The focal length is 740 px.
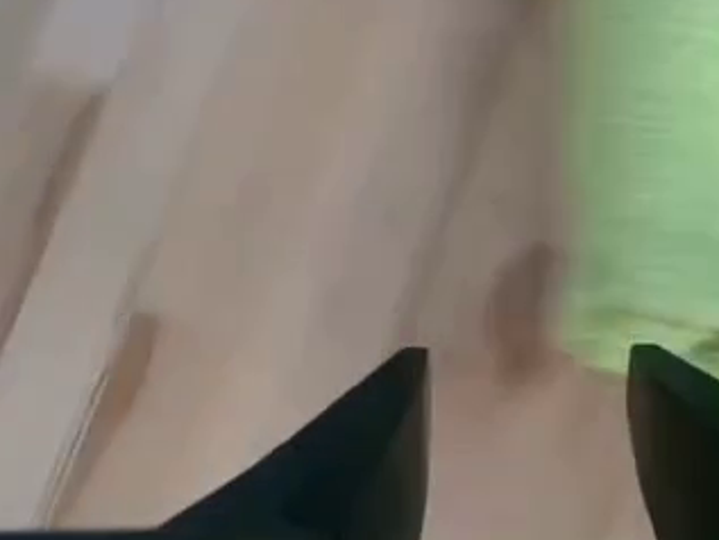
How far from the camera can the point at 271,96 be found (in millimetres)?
211

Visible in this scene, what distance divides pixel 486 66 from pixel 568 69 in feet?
0.069

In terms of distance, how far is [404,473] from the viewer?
85 millimetres

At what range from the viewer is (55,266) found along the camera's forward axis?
0.245 meters

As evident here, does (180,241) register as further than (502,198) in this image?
Yes

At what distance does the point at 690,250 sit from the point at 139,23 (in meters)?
0.191

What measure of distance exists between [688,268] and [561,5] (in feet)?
0.246

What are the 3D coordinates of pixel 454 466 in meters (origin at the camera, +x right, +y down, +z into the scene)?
(0.022, 0.043, 0.163)

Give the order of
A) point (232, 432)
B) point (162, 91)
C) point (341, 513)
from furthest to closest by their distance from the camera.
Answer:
point (162, 91) > point (232, 432) > point (341, 513)

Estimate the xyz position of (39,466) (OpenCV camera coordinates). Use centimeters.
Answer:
(-9.3, 5.8, 23.2)

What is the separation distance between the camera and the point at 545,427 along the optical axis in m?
0.153

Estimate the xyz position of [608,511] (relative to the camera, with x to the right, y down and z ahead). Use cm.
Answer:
(5.0, 4.9, 14.4)

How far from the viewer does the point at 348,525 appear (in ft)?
0.205

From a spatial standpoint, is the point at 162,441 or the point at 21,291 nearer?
the point at 162,441

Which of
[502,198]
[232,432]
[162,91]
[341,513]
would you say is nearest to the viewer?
[341,513]

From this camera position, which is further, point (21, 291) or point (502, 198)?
point (21, 291)

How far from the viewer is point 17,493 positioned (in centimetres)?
23.5

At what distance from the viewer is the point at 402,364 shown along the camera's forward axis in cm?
9.9

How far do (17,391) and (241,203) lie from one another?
0.098 metres

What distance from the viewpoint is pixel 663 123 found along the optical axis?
0.441ft

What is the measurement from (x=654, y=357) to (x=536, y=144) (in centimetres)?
8.1

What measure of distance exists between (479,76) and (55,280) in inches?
5.86

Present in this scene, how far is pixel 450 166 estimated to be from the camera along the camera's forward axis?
177 mm
